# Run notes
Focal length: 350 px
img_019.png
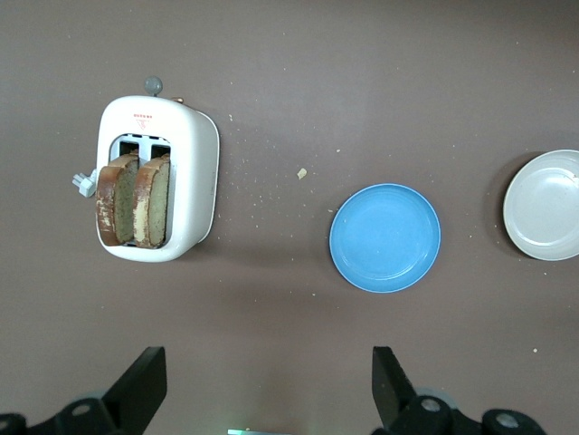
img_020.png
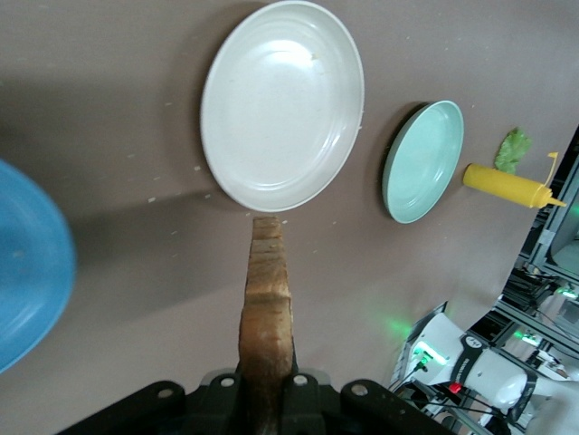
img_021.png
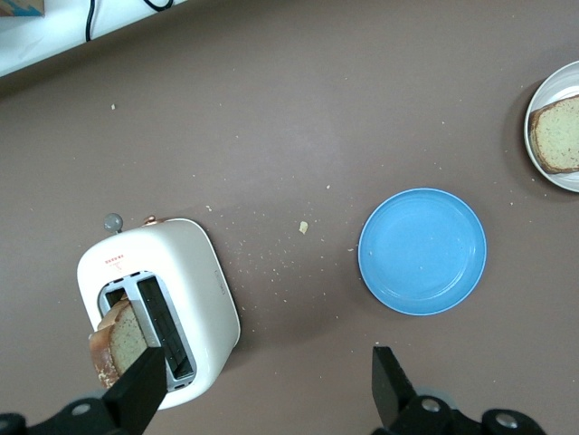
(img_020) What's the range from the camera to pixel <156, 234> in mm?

333 mm

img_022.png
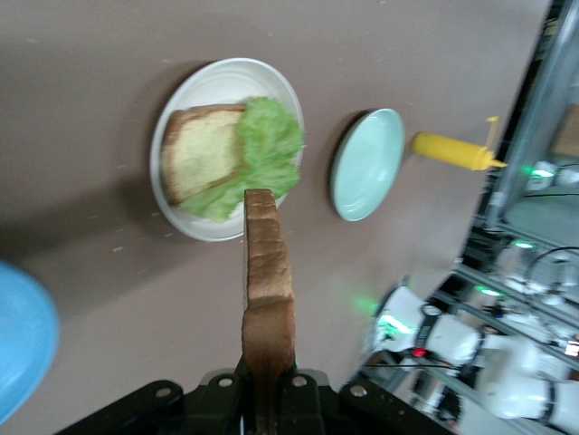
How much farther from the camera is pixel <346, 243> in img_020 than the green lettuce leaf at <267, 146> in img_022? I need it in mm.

149 mm

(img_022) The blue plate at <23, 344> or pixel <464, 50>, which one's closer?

the blue plate at <23, 344>

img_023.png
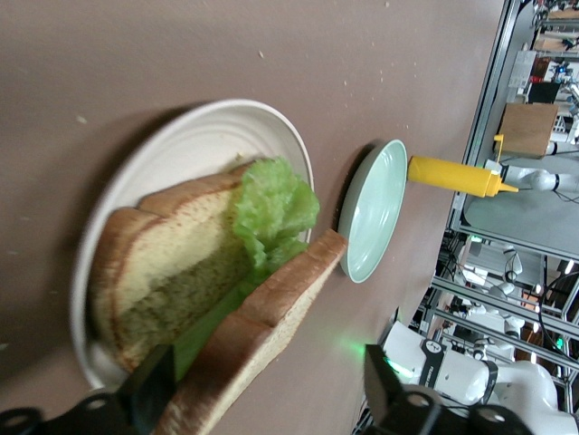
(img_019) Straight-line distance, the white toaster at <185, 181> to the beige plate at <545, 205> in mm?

621 mm

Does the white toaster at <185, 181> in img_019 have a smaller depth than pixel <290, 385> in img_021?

yep

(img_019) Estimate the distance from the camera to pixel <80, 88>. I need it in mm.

592 mm

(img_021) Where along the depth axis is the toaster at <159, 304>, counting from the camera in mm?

440 mm

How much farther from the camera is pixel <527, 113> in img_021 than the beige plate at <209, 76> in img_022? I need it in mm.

192 mm

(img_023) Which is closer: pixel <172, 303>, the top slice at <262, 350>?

the top slice at <262, 350>

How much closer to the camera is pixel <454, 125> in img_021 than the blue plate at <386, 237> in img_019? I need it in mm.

90 mm

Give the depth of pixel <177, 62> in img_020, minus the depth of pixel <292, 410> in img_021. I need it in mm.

-303 mm

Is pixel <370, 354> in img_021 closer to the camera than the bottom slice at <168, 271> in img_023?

nope

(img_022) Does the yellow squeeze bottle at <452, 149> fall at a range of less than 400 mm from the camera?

nope

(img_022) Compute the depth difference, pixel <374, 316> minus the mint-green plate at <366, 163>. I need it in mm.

393 mm

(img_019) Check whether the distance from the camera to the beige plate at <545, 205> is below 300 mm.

nope

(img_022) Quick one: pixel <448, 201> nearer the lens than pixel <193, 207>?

nope

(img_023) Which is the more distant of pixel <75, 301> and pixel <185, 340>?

pixel <185, 340>

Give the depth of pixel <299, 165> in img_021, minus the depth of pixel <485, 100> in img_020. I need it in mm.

-109 mm

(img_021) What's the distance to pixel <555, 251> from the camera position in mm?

557 mm

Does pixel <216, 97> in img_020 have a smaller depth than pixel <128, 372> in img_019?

nope

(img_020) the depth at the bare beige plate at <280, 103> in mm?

354 mm

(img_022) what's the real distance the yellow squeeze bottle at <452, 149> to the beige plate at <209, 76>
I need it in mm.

570 mm

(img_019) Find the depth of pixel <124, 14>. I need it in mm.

575 mm

